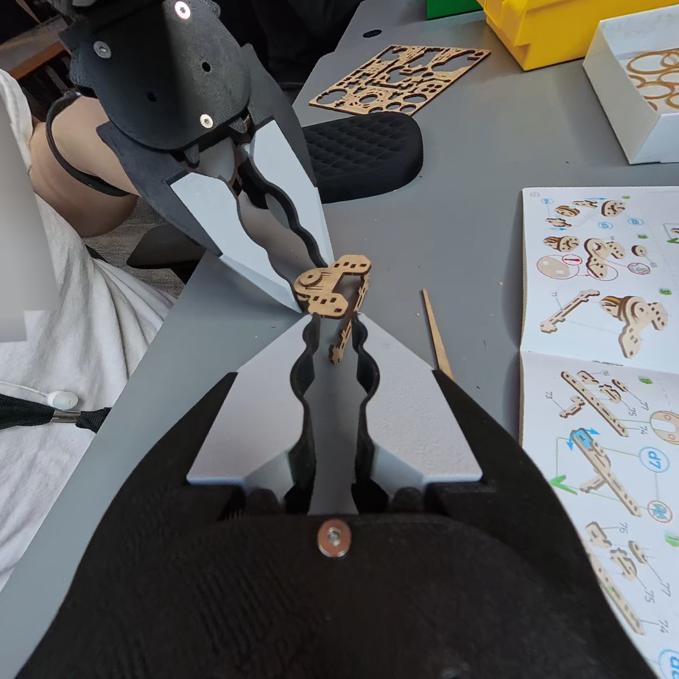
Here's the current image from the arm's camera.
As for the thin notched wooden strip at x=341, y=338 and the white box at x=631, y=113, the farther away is the white box.
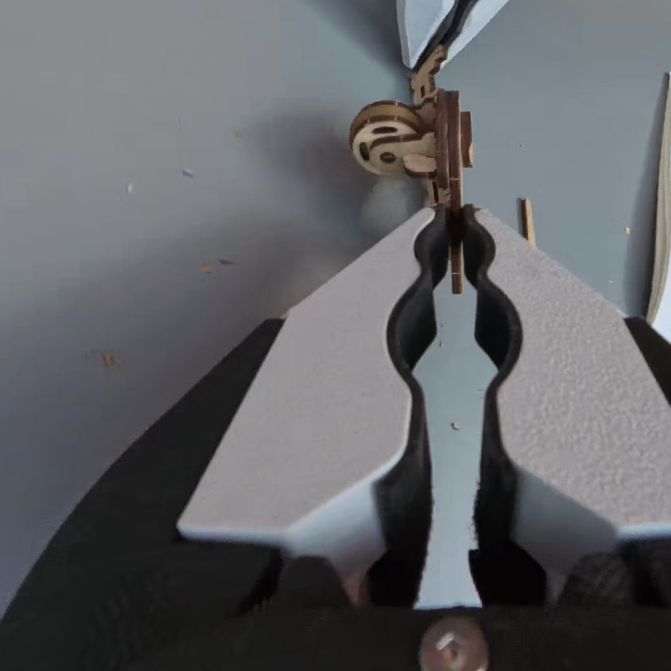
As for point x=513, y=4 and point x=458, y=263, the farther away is point x=513, y=4.
